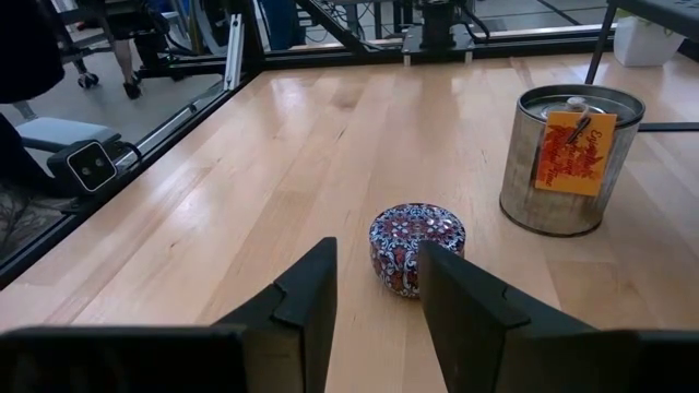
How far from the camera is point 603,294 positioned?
22.3cm

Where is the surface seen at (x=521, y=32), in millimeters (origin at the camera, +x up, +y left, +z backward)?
(312, -325, -671)

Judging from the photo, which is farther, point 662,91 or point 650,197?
point 662,91

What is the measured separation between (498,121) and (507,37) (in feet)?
1.057

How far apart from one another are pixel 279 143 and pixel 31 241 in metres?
0.262

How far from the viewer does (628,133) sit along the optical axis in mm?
224

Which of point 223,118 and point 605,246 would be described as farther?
point 223,118

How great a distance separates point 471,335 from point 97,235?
37.2 cm

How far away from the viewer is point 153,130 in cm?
51.5

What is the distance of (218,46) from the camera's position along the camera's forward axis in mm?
2470

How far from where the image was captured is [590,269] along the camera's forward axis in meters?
0.240

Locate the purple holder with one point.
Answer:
(412, 248)

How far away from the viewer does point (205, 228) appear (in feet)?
1.061

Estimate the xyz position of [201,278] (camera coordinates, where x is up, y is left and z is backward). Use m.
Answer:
(-0.063, 0.114, -0.272)

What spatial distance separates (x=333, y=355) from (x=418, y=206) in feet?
0.363

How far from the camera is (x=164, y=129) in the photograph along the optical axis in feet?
1.680

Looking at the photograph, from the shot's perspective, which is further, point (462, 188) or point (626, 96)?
point (462, 188)

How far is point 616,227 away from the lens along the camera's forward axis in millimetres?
268
